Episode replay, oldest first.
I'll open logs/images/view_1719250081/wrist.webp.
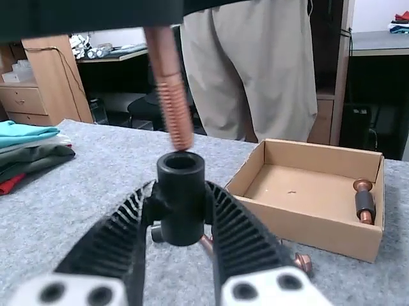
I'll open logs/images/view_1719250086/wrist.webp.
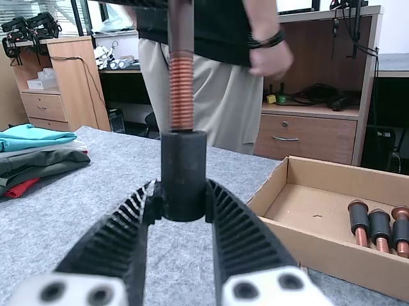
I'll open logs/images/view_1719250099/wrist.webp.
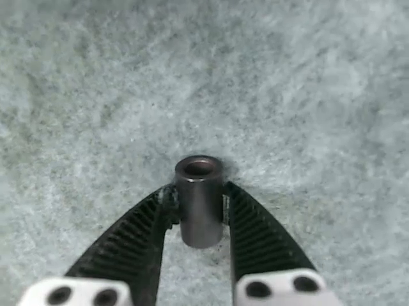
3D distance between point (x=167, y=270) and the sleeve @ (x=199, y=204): 5.6 cm
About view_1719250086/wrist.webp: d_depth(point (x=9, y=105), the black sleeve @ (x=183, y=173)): 202.5 cm
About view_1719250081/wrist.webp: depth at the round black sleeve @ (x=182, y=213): 12.0 cm
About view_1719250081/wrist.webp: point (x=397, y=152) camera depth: 147.0 cm
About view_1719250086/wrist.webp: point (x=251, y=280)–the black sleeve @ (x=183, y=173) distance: 5.5 cm
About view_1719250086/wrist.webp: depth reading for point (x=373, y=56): 108.3 cm
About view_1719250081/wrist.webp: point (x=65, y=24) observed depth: 9.4 cm
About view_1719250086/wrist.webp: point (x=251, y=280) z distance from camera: 7.7 cm
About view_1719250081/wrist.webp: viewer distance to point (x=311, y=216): 27.0 cm
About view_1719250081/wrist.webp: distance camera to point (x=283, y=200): 35.9 cm
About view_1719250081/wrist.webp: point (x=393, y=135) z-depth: 149.1 cm
